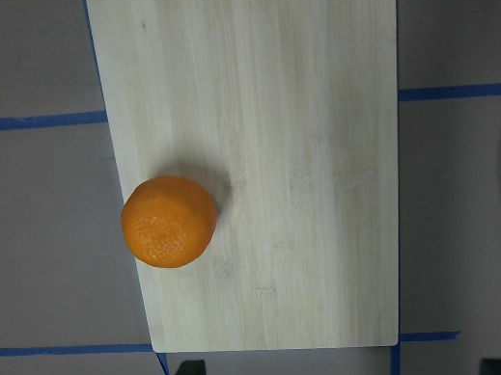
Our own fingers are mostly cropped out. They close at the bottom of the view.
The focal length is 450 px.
**Question:** what move, relative to the hand itself, reaches the orange
[centimetres]
**Answer:** 11.3 cm left / 3.4 cm up / 17.4 cm forward

**Question:** How far must the fingertips go to be at the board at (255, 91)? [centimetres]
**Answer:** approximately 26.6 cm

